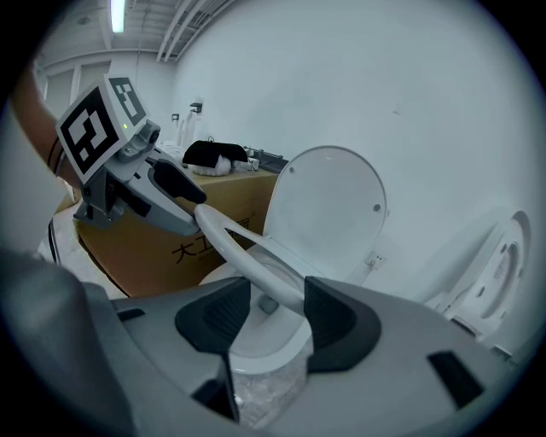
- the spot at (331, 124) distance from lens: 47 cm.
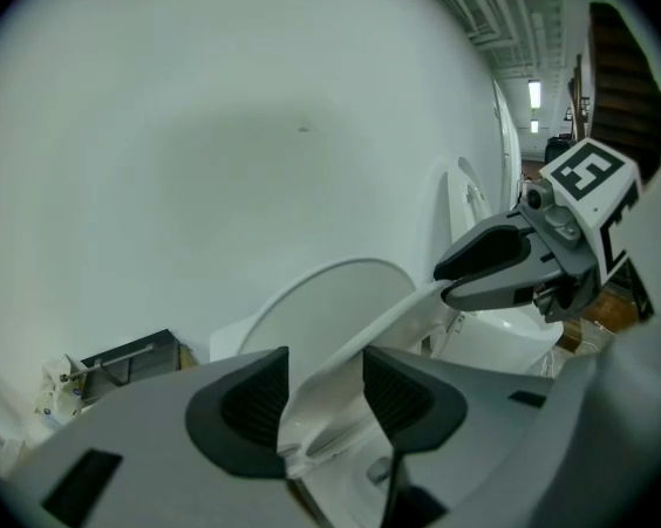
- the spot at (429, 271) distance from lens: 82 cm.
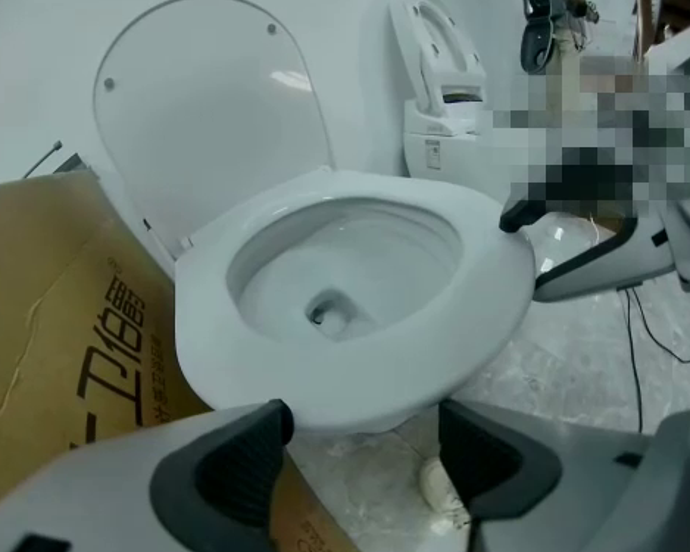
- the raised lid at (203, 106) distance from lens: 27 cm.
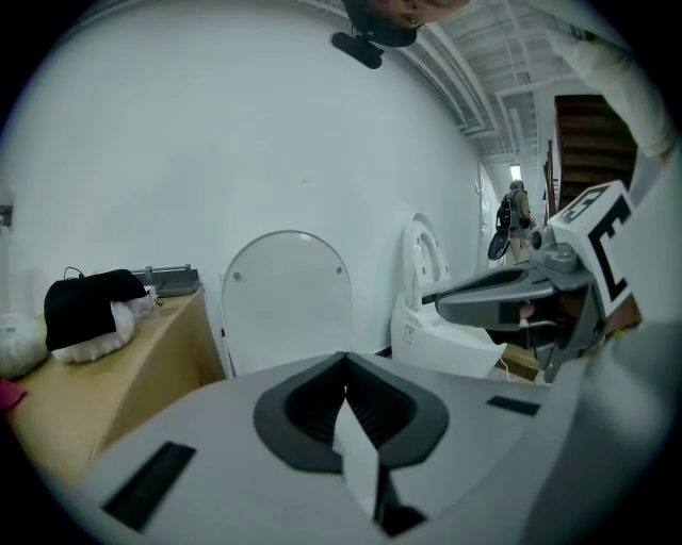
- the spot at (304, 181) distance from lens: 61 cm.
